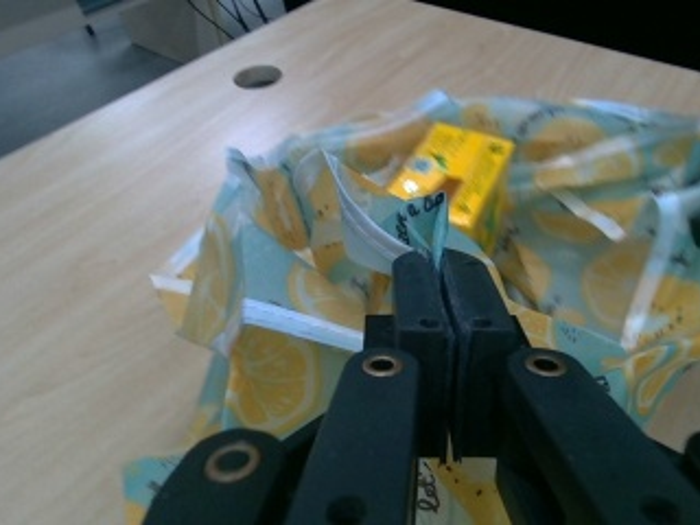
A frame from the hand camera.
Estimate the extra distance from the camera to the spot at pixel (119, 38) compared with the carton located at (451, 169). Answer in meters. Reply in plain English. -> Just about 1.743 m.
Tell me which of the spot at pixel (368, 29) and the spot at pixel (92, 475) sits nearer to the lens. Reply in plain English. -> The spot at pixel (92, 475), it seems.
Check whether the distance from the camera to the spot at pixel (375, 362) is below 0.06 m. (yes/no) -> No.
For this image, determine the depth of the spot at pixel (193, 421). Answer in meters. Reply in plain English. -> The camera is 0.248 m from the spot at pixel (193, 421).
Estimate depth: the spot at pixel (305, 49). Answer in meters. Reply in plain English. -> The spot at pixel (305, 49) sits about 0.526 m away.
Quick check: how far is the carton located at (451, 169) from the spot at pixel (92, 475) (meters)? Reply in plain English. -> ~0.226 m
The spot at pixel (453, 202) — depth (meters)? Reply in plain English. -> About 0.190 m.
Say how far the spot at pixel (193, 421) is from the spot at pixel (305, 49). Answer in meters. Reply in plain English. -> It's about 0.422 m.
